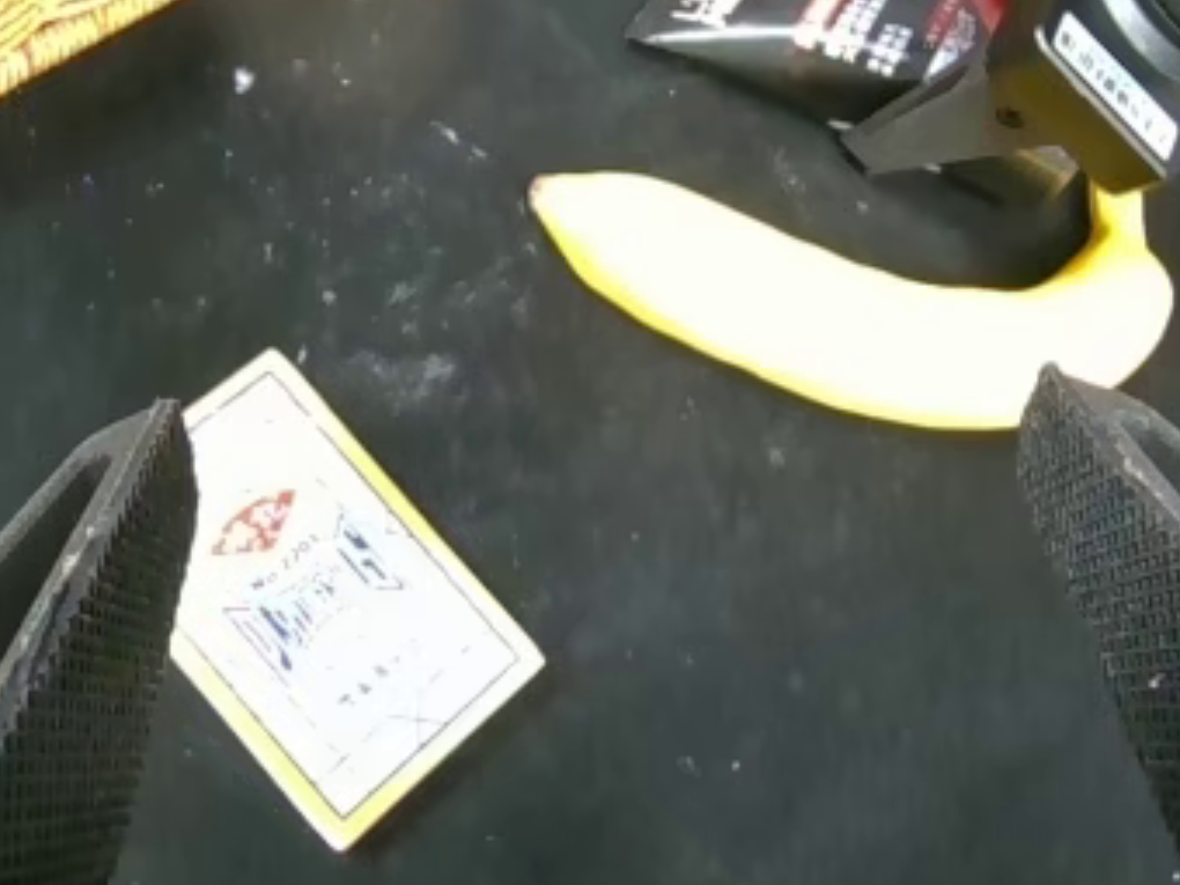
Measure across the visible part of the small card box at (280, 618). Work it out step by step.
Actual size ≈ 6.0 cm
Endpoints: (200, 688), (412, 504)
Apparent size = √((412 - 200)² + (688 - 504)²) = 281 px
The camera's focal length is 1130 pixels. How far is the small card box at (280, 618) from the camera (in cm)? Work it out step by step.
Distance from the camera = focal length × actual size / apparent size = 1130 × 6.0 / 281 = 24.1 cm
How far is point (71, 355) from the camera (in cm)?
26.5
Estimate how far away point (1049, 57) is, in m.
0.241
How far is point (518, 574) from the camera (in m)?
0.272
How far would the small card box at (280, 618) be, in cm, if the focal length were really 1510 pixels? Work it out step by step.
Distance from the camera = focal length × actual size / apparent size = 1510 × 6.0 / 281 = 32.2 cm
